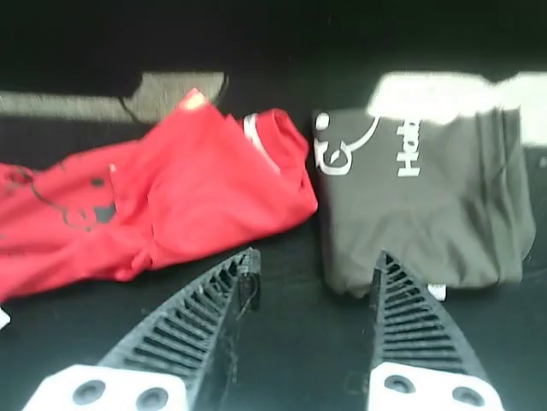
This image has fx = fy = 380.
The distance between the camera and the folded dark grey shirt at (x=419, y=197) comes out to 327 millimeters.
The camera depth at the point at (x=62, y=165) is 320 millimeters.
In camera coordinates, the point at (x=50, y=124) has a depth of 345 millimeters.
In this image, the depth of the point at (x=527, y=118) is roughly 369 millimeters.
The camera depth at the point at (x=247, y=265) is 124 millimeters.
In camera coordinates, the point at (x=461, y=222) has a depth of 322 millimeters.
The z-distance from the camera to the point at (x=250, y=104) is 359 millimeters.
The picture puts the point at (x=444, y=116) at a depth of 361 millimeters.
